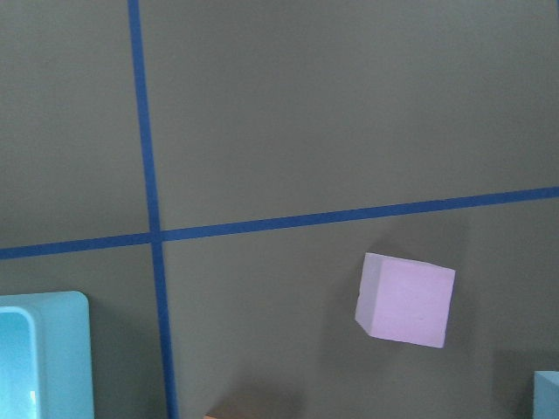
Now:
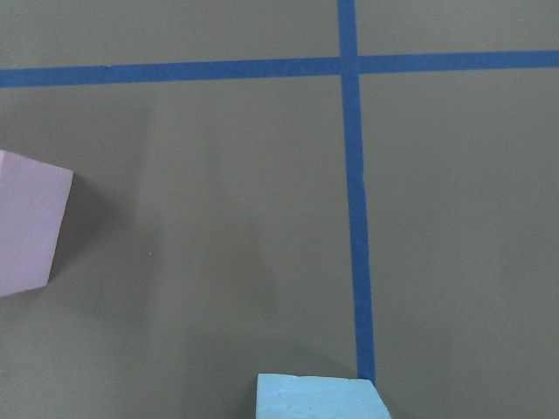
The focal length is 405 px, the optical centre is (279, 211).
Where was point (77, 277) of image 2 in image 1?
hidden
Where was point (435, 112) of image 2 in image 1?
out of view
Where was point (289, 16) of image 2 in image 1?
[508, 166]
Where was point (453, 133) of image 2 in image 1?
out of view
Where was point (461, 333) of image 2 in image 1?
out of view
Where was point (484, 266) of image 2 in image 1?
out of view
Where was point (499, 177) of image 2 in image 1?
out of view
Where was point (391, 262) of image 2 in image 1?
out of view
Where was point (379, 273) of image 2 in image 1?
out of view
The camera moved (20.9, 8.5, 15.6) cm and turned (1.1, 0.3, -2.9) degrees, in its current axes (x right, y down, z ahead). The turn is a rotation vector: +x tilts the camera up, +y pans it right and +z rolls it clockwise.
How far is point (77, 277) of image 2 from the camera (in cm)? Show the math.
Match in image 1: hidden, so can't triangulate
Depth ~ 22.0 cm
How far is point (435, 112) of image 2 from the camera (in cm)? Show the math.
Match in image 1: out of view, so can't triangulate
Depth ~ 22.9 cm
